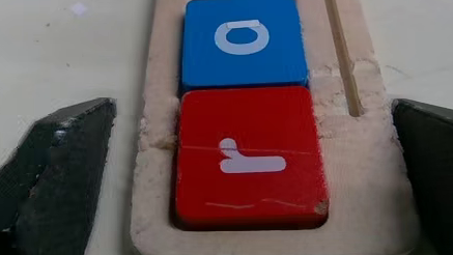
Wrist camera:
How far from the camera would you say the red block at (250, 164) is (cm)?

8.6 centimeters or so.

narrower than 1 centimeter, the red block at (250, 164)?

no

